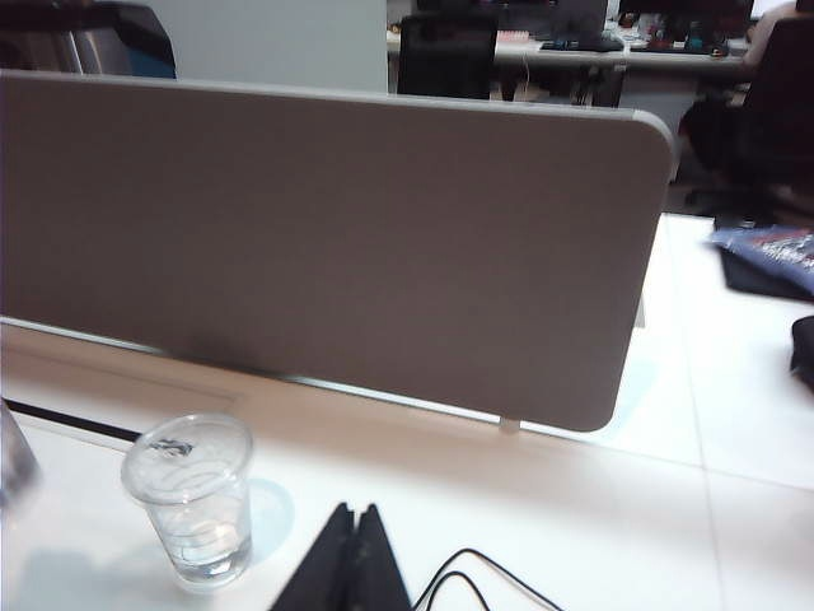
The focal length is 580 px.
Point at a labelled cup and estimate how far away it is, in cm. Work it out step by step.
Location: (195, 498)
Opposite edges: (137, 502), (249, 502)
Span in pixels = 249 - 137 = 112 px
True span ≈ 8.8 cm
Depth = focal length · true span / span in pixels = 580 · 8.8 / 112 = 45.6 cm
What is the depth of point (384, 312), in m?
0.610
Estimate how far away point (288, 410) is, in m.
0.674
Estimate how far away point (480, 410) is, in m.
0.639
